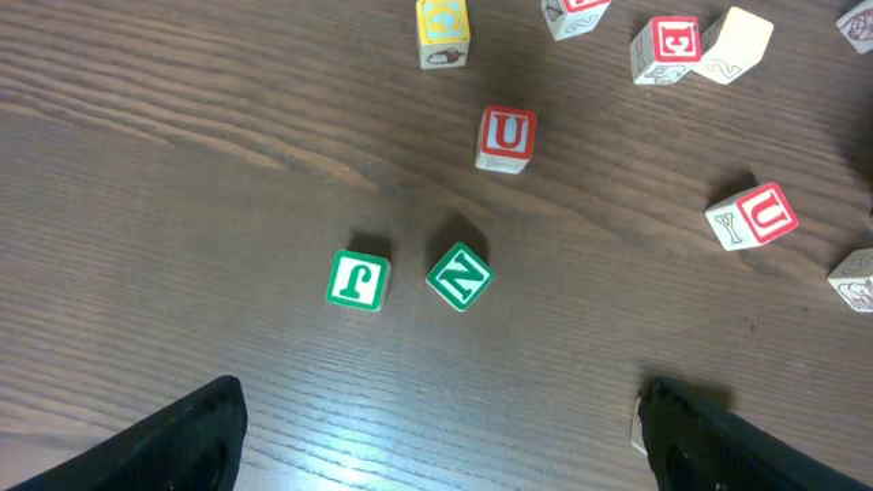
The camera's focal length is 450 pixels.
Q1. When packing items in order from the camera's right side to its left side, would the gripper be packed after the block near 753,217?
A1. yes

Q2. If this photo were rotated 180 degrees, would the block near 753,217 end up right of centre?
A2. no

